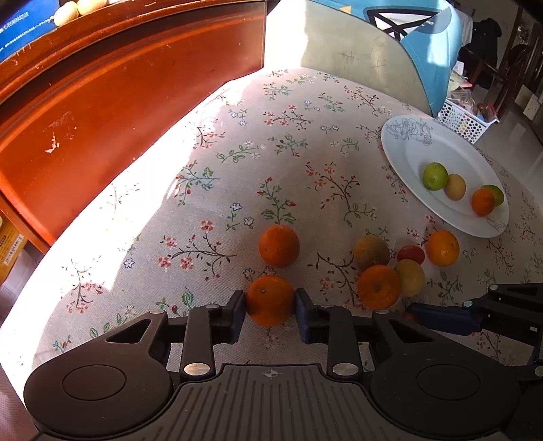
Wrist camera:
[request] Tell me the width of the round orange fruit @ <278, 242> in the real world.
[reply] 1 in.
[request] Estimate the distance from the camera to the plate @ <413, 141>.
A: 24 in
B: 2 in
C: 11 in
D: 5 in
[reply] C
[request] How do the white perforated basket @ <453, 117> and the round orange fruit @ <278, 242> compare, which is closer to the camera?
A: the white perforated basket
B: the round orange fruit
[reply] B
